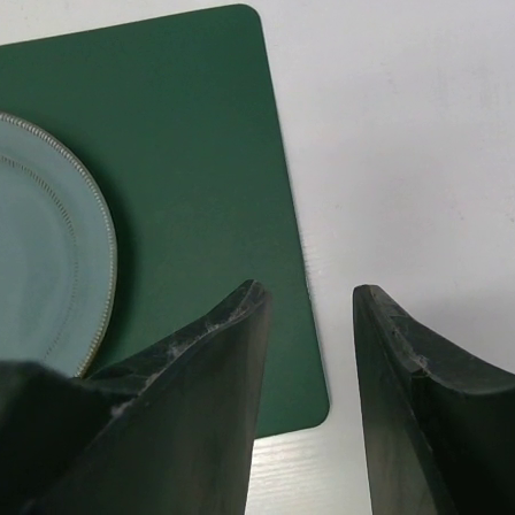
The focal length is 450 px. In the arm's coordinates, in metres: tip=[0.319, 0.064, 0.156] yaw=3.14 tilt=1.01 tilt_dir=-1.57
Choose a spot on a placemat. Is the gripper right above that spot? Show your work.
Placemat: pixel (161, 101)
Spot straight below the gripper: (313, 296)
Offset right in the image ≈ -0.107 m
Offset up in the image ≈ 0.134 m
Image right, in the arm's axes = (cos(yaw), sin(yaw)) = (cos(3.14), sin(3.14)) = (-1.000, 0.002)
Image up, in the arm's axes = (-sin(yaw), cos(yaw)) = (-0.002, -1.000)
Move = offset right * image right + offset up * image up = -0.107 * (-1.000, 0.002) + 0.134 * (-0.002, -1.000) = (0.107, -0.134) m
New position = tip + move = (0.319, 0.064) + (0.107, -0.134) = (0.426, -0.070) m
Length of the move = sqrt(0.107^2 + (-0.134)^2) = 0.171 m
Lined up (within 0.02 m)? 0.171 >= 0.02, so no
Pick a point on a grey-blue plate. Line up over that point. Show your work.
Grey-blue plate: pixel (33, 228)
Spot straight below the gripper: (313, 296)
Offset right in the image ≈ -0.182 m
Offset up in the image ≈ 0.043 m
Image right, in the arm's axes = (cos(yaw), sin(yaw)) = (cos(3.14), sin(3.14)) = (-1.000, 0.002)
Image up, in the arm's axes = (-sin(yaw), cos(yaw)) = (-0.002, -1.000)
Move = offset right * image right + offset up * image up = -0.182 * (-1.000, 0.002) + 0.043 * (-0.002, -1.000) = (0.182, -0.043) m
New position = tip + move = (0.319, 0.064) + (0.182, -0.043) = (0.501, 0.021) m
Length of the move = sqrt(0.182^2 + (-0.043)^2) = 0.187 m
Lined up before moving (within 0.02 m)? 0.187 >= 0.02, so no
